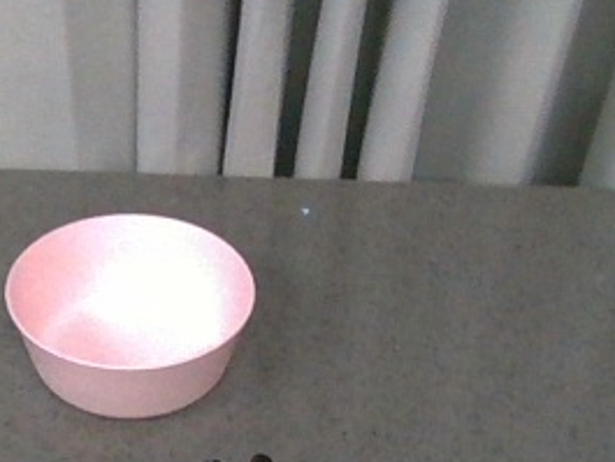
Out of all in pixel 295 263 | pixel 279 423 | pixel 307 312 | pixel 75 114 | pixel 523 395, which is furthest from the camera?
pixel 75 114

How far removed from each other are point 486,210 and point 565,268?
0.231ft

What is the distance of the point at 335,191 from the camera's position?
2.041 feet

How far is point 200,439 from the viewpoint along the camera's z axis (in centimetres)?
41.9

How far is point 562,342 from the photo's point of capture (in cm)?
51.2

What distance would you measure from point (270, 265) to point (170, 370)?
0.507 feet

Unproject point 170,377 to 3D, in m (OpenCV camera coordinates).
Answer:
(-0.060, 0.064, 0.400)

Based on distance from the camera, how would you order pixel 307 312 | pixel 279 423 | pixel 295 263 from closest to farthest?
1. pixel 279 423
2. pixel 307 312
3. pixel 295 263

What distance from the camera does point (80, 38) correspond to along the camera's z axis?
0.555m

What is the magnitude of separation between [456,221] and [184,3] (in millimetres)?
217

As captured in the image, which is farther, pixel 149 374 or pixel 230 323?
pixel 230 323

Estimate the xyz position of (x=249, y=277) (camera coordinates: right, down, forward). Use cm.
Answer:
(-2.9, 2.3, 45.1)

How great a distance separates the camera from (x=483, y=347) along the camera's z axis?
50.1cm

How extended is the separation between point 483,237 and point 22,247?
0.924ft

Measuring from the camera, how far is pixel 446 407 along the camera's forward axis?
0.458 m

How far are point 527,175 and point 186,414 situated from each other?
0.334 meters

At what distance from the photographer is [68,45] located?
1.826 ft

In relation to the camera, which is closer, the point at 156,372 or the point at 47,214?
the point at 156,372

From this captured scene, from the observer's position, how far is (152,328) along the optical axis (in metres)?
0.480

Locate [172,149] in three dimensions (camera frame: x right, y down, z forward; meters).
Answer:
(-0.089, -0.053, 0.604)

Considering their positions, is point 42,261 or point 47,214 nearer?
point 42,261

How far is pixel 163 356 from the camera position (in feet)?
1.509

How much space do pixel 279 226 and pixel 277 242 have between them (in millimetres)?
18
